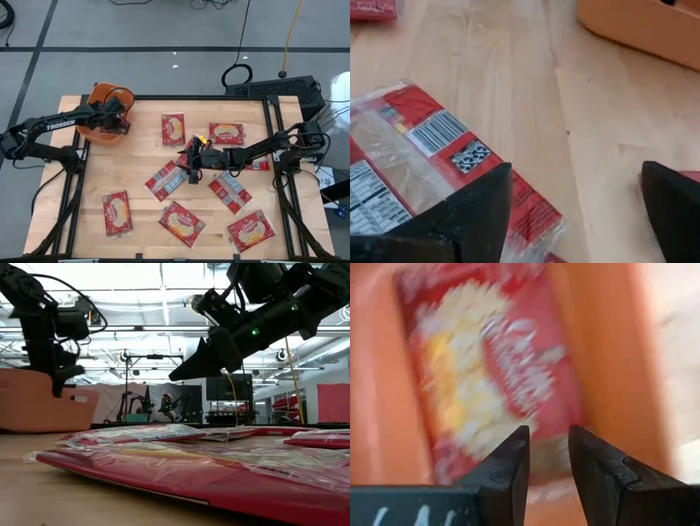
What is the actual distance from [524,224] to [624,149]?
127 mm

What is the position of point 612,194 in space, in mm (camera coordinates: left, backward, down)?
(-66, -225, 47)

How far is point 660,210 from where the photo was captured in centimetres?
8.9

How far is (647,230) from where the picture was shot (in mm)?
211

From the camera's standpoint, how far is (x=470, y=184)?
8.7 centimetres

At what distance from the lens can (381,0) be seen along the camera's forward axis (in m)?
0.292

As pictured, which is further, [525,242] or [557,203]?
[557,203]

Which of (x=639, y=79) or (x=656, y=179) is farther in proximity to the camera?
(x=639, y=79)

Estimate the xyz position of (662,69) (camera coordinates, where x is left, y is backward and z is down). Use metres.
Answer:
(-0.172, -0.362, -0.077)

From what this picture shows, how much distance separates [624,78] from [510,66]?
12.9 cm

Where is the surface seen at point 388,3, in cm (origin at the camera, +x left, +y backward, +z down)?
(13.0, -29.4, -12.3)

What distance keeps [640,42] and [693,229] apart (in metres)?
0.324

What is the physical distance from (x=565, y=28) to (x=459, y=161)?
0.246m

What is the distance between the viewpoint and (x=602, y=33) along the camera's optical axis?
356 millimetres

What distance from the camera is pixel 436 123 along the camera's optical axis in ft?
0.692

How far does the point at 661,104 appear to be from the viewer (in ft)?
1.028

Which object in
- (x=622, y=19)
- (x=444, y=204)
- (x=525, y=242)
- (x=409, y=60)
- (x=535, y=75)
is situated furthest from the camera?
(x=622, y=19)

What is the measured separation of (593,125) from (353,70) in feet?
0.667

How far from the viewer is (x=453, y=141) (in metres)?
0.203

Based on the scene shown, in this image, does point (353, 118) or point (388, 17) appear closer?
point (353, 118)

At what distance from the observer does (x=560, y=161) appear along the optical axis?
9.20 inches

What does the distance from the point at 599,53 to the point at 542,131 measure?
0.156 m

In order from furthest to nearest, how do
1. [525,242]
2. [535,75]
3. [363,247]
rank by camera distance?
1. [535,75]
2. [525,242]
3. [363,247]
